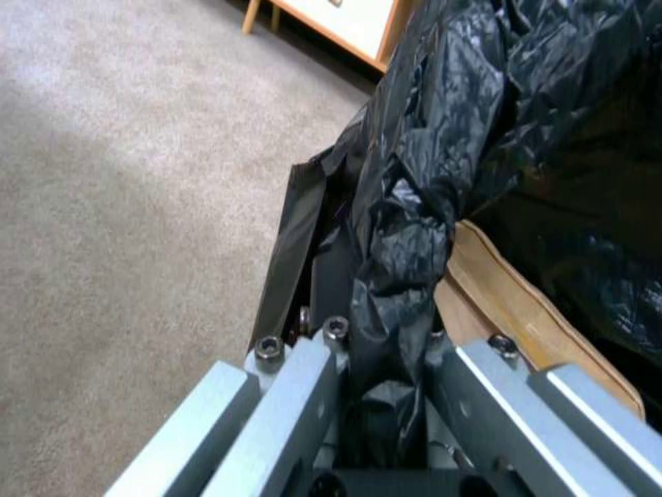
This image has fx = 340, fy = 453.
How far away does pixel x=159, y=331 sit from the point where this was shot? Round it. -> Approx. 50 cm.
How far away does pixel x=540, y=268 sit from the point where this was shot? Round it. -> Approx. 20 cm.
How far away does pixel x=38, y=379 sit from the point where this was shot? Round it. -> Approx. 41 cm.
